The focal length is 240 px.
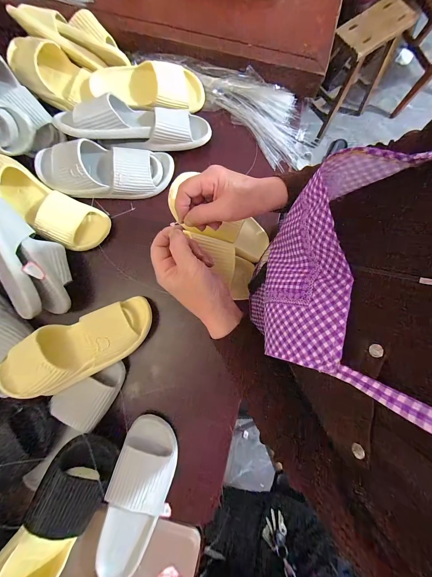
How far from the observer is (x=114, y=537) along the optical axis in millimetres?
491

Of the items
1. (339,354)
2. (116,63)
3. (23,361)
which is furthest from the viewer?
(116,63)

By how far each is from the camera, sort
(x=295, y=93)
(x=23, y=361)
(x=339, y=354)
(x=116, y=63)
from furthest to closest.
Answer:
(x=295, y=93) > (x=116, y=63) > (x=23, y=361) > (x=339, y=354)

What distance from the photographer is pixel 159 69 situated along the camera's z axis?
0.487 metres

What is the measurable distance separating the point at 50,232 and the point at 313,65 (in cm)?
68.0

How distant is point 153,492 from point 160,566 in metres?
0.159

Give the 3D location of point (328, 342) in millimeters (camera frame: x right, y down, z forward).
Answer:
(90, 40, 200)

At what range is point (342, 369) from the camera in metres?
0.182

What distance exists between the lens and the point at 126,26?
47.7cm

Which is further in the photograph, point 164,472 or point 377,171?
point 164,472

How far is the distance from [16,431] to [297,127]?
864mm

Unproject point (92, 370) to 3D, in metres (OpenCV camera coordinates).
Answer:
(-0.228, 0.143, 0.467)

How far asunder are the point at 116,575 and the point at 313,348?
57.9 cm

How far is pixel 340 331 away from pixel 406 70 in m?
2.214

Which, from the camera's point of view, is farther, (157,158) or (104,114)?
(157,158)

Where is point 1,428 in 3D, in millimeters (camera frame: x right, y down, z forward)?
(-379, 237, 458)

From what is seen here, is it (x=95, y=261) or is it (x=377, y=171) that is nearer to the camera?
(x=377, y=171)

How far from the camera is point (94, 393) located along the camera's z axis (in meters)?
0.483

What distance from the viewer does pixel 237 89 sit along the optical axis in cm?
52.7

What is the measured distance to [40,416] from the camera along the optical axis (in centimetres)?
48.8

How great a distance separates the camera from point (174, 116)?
1.651 ft

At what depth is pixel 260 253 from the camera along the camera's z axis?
48.6 cm

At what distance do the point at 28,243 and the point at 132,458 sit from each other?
17.50 inches
